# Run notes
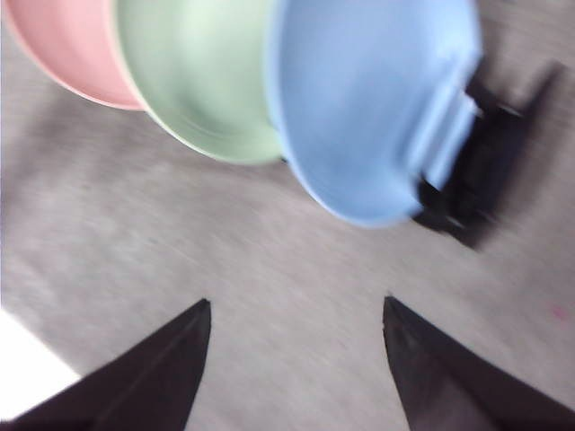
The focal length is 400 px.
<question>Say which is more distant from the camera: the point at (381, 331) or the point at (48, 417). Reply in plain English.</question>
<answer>The point at (381, 331).</answer>
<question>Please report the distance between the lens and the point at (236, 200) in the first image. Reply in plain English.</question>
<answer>It's about 0.379 m away.</answer>
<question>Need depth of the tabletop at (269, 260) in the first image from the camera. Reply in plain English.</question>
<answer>Looks like 0.356 m.</answer>
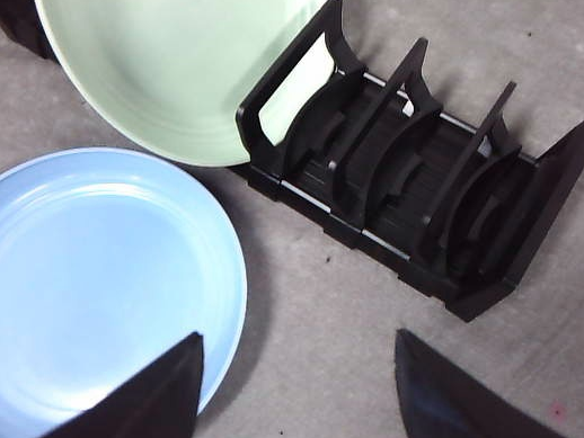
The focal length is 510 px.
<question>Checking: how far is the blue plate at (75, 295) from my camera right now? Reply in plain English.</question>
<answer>0.317 m from the camera.</answer>
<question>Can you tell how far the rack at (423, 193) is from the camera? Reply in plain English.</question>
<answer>About 0.337 m from the camera.</answer>
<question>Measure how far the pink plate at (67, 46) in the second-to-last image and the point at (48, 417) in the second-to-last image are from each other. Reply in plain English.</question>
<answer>0.401 m or so.</answer>
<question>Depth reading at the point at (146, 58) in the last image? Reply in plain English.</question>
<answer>Roughly 0.303 m from the viewpoint.</answer>
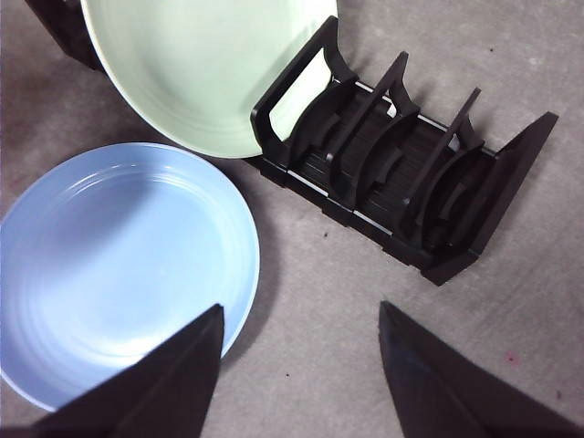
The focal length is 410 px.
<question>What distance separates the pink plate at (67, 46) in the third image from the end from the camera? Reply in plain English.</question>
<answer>Its depth is about 0.378 m.</answer>
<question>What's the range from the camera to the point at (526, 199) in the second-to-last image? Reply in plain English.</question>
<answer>The camera is 0.294 m from the point at (526, 199) in the second-to-last image.</answer>
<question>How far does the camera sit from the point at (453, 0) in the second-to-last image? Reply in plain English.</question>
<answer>Roughly 0.406 m.</answer>
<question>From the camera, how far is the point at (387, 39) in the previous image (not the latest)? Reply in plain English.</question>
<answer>0.394 m.</answer>
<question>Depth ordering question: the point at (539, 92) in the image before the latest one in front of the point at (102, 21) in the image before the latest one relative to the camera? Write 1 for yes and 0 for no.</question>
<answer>0</answer>
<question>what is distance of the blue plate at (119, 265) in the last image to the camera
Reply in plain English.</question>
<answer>It's 0.314 m away.</answer>
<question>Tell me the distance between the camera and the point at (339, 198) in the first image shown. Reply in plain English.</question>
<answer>Estimated at 0.289 m.</answer>
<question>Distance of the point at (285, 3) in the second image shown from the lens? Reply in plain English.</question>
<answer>That's 0.353 m.</answer>
